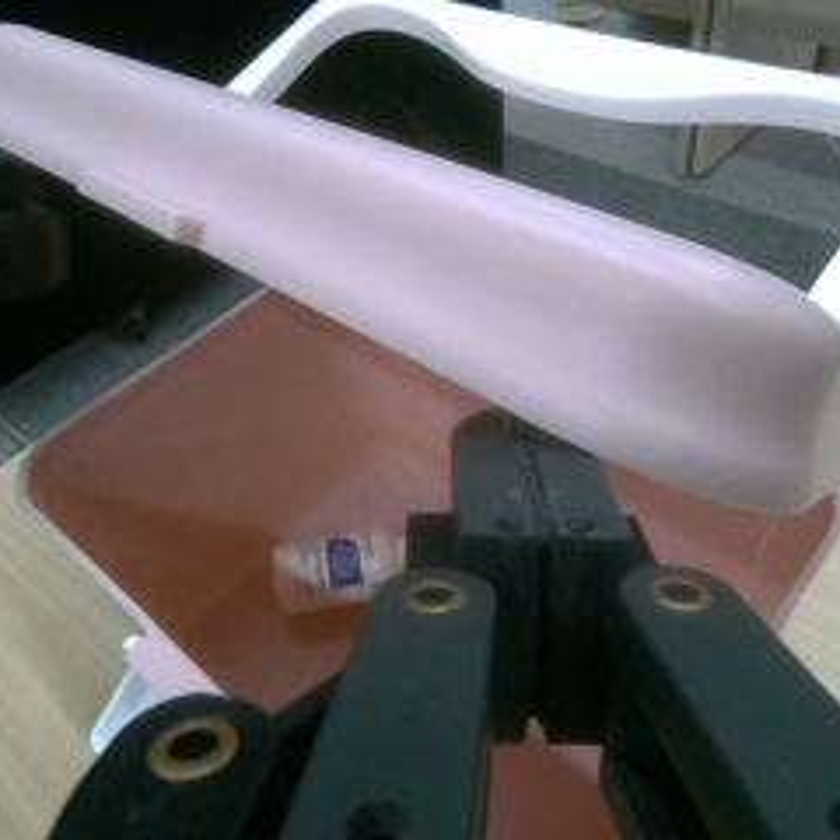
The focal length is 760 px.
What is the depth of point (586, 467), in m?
0.088
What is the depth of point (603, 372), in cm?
8.1
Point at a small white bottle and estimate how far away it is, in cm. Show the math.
Pixel: (327, 568)
Edges: (334, 538), (346, 603)
Size in pixels = sqrt((346 - 334)^2 + (603 - 538)^2) = 66 px
Real size ≈ 2.8 cm
Depth = focal length * real size / size in pixels = 760 * 2.8 / 66 = 32.2 cm
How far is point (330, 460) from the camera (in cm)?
37.4
